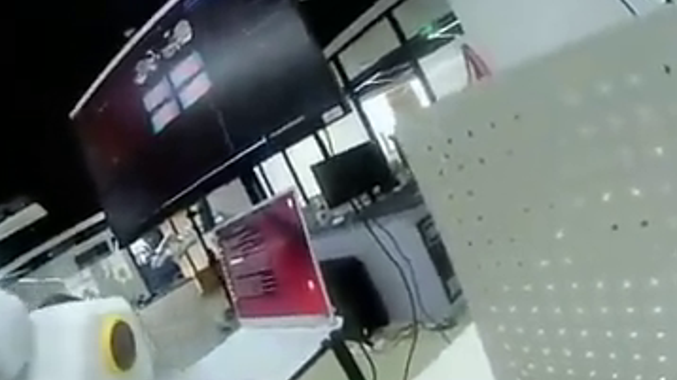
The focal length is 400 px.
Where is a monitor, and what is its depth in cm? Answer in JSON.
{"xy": [348, 174], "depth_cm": 299.8}
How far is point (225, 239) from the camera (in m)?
0.89
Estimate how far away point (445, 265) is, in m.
2.56
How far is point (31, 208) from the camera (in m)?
4.34
